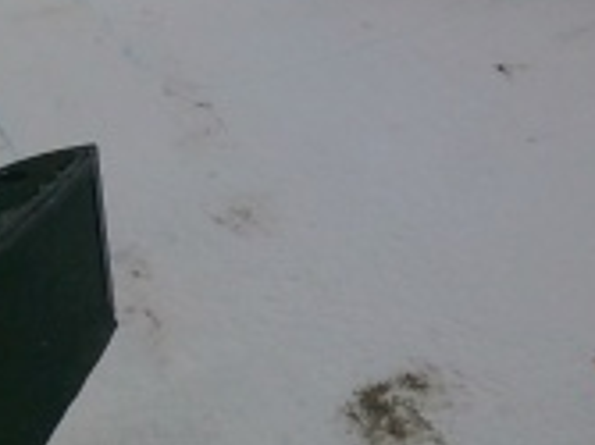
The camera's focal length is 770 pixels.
From the camera's point of view, is the spot at pixel (279, 283) more than 400 millimetres away?
A: Yes B: No
Answer: B: No
Looking at this photo, what's the depth of the spot at pixel (436, 204)?
A: 53 millimetres B: 111 millimetres C: 231 millimetres
Answer: C: 231 millimetres
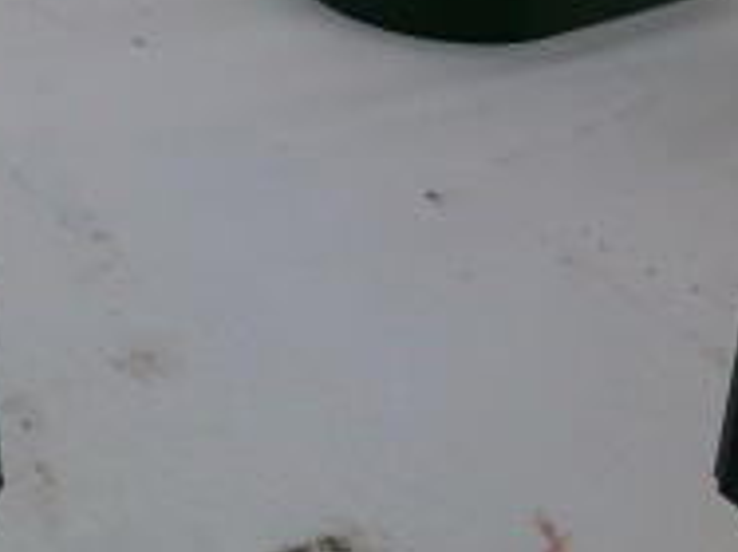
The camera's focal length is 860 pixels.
From the camera's point of view, is the spot at pixel (333, 65) more than 600 millimetres away?
A: Yes B: No
Answer: B: No
Looking at this photo, what's the depth of the spot at pixel (574, 13)?
A: 438 millimetres B: 2220 millimetres C: 753 millimetres D: 1293 millimetres
Answer: A: 438 millimetres
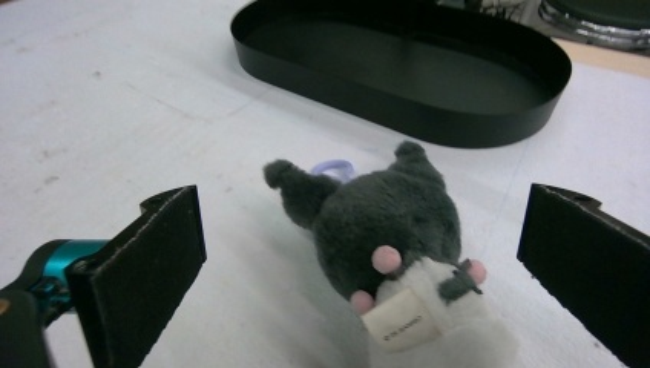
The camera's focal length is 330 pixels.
From the camera's point of view, is the spot at pixel (569, 236) more than 45 millimetres away?
A: Yes B: No
Answer: A: Yes
Looking at this photo, what's the depth of the spot at pixel (229, 121)?
A: 509 millimetres B: 1949 millimetres C: 996 millimetres D: 260 millimetres
Answer: D: 260 millimetres
